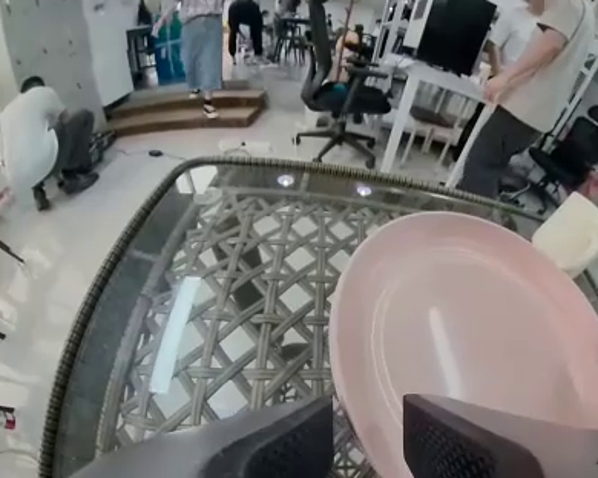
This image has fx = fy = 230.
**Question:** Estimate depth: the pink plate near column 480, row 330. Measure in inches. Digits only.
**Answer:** 4.6

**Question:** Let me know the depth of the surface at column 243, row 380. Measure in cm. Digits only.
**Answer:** 14.2

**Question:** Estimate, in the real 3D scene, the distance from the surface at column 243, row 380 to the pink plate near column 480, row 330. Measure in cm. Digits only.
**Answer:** 16.8

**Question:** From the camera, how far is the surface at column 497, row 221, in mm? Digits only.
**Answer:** 256

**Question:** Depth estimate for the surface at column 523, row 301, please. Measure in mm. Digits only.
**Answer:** 116

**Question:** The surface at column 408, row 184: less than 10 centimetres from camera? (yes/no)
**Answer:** no

